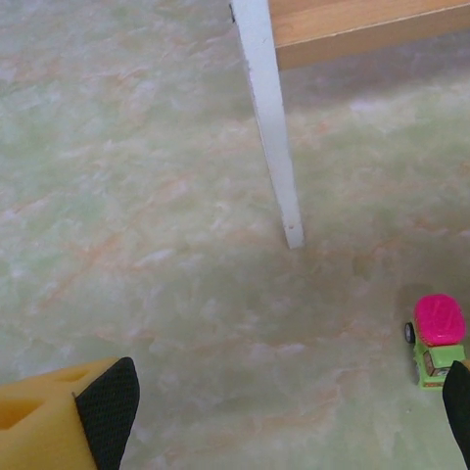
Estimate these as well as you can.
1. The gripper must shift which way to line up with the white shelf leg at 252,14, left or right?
Left.
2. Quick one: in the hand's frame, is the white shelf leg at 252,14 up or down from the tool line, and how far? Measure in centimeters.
7.5 centimeters up.
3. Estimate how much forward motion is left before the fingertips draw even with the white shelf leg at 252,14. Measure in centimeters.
About 7.9 centimeters.
